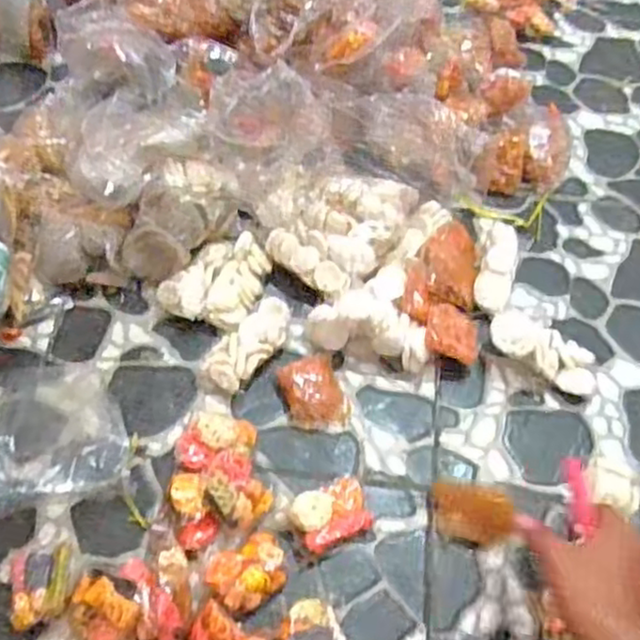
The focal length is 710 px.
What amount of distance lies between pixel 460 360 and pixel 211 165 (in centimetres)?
34.5

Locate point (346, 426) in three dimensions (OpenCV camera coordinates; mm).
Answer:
(26, 106, 704)

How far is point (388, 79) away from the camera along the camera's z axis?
84.5 centimetres

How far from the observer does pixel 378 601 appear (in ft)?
2.032

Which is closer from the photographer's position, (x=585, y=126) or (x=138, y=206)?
(x=138, y=206)

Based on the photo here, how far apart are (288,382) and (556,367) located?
277mm

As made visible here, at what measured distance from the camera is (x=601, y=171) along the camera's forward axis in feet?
3.061

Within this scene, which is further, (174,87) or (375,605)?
(174,87)

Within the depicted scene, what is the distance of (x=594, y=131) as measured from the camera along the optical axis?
3.179ft

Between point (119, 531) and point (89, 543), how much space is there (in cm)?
2.8

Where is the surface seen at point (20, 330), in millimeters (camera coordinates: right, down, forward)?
(-312, 11, 733)

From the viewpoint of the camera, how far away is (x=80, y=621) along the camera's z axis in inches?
22.31

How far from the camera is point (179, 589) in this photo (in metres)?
0.572

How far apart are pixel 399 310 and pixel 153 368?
26.1 centimetres

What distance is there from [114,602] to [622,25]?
3.493ft

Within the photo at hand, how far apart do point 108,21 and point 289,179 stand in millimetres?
249

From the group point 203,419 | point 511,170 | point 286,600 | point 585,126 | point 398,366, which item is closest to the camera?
point 286,600

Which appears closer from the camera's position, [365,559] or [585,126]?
[365,559]

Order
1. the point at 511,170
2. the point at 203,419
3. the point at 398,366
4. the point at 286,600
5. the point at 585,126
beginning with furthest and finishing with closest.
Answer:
the point at 585,126, the point at 511,170, the point at 398,366, the point at 203,419, the point at 286,600

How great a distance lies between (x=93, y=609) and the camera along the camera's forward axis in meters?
0.565

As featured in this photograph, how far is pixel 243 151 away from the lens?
30.89 inches

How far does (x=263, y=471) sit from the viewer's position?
2.232 feet

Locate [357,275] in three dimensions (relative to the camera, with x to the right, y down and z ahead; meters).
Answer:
(0.040, -0.047, 0.757)
